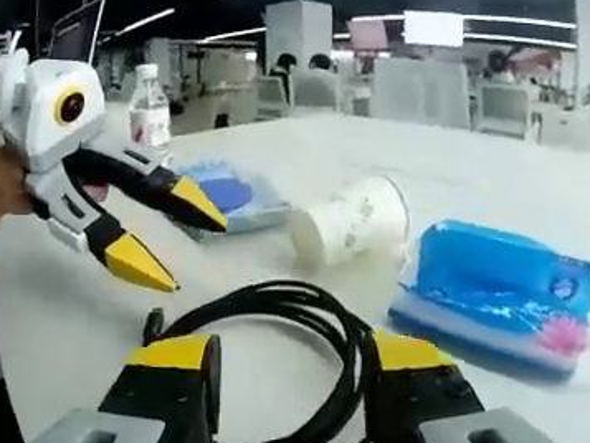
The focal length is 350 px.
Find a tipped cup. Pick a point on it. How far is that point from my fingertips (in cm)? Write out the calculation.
Where the fingertips would meet: pixel (317, 324), depth ≈ 12.8 cm
Tipped cup: pixel (352, 223), depth ≈ 26.4 cm
Forward = object depth − fingertip depth = 26.4 − 12.8 = 13.6 cm
Right of the fingertips ≈ 3.8 cm
Down from the fingertips ≈ -2.3 cm
Straight-line distance = √(forward² + right² + down²) = √(13.6² + 3.8² + (-2.3)²) = 14.3 cm
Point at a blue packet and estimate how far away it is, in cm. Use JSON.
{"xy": [230, 192], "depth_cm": 42.0}
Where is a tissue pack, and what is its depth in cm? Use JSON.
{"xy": [499, 288], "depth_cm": 18.7}
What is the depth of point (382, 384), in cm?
7.7
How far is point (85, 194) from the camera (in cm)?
21.4
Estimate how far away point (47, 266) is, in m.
0.267
